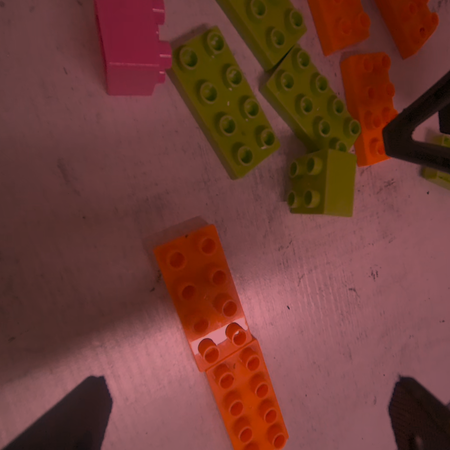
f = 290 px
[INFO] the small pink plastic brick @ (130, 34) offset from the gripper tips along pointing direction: 2.4 inches
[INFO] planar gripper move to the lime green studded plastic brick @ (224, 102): left: 0.5 inches, then up: 2.9 inches
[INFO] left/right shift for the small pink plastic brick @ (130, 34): left: 1.7 inches
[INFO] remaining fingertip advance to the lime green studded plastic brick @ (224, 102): 3.6 inches
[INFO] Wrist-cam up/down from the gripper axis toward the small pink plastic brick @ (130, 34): up
